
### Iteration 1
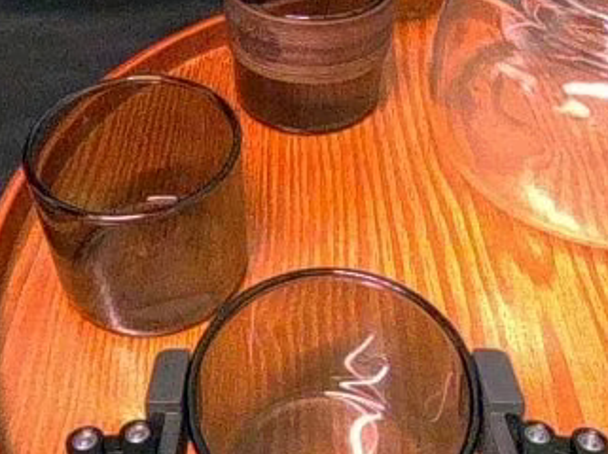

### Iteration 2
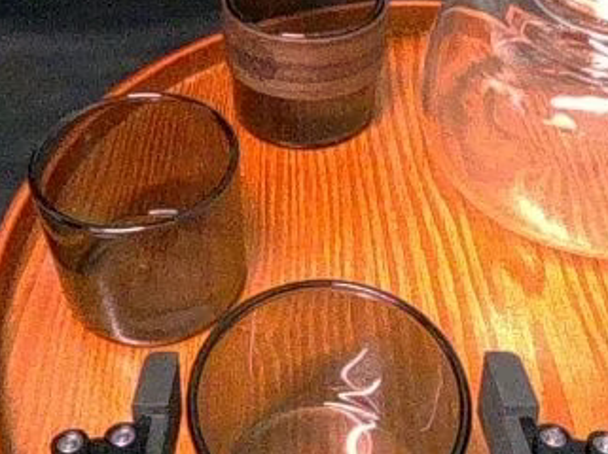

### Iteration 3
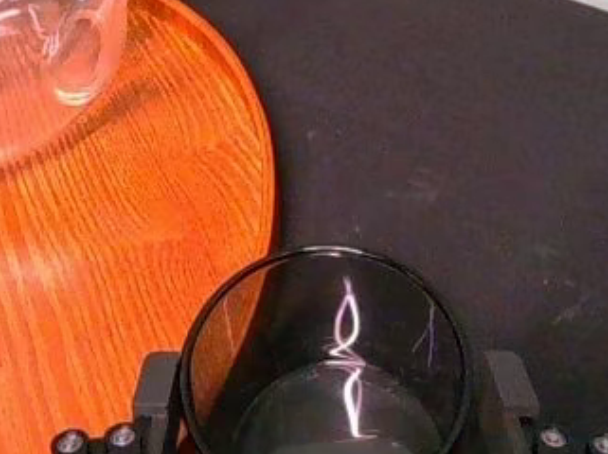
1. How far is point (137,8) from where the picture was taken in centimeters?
35.5 cm.
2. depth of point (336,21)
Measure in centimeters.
Looks like 34.7 cm.
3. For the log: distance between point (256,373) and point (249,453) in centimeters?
Roughly 2.0 cm in a straight line.
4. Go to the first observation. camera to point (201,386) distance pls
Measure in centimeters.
I'd estimate 17.8 cm.
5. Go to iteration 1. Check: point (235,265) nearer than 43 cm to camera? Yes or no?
Yes
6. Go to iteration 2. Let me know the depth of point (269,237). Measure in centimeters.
Point (269,237) sits about 29.3 cm away.
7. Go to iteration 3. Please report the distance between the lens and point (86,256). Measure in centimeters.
Its depth is about 26.8 cm.
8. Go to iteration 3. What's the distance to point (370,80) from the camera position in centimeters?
Its depth is about 31.9 cm.
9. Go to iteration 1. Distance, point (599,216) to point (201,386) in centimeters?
roughly 15.2 cm
